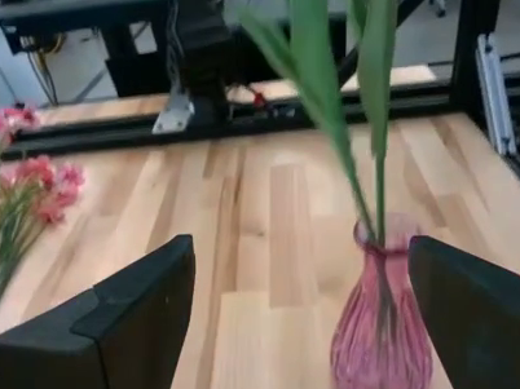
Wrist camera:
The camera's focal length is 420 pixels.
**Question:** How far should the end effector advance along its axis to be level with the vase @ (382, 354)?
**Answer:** approx. 4.1in

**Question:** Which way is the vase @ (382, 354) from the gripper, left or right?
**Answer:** right

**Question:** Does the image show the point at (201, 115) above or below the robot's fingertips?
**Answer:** above

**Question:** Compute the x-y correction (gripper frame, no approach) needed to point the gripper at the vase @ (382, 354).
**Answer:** 2.3in to the right; 5.1in down

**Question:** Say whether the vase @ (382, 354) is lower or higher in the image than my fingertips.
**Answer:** lower

